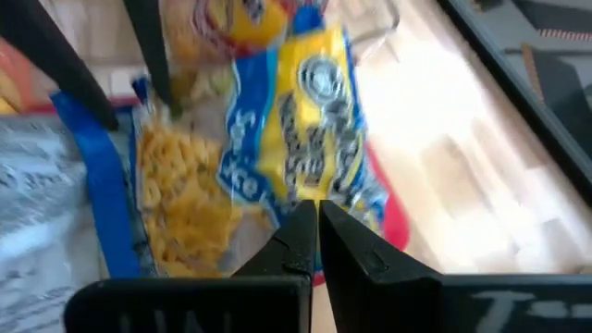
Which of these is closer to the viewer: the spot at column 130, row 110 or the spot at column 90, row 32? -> the spot at column 130, row 110
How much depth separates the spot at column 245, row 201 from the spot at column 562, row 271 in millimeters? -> around 155 mm
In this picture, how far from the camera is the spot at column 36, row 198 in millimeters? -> around 104 mm
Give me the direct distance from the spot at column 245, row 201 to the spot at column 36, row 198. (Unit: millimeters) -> around 72 mm
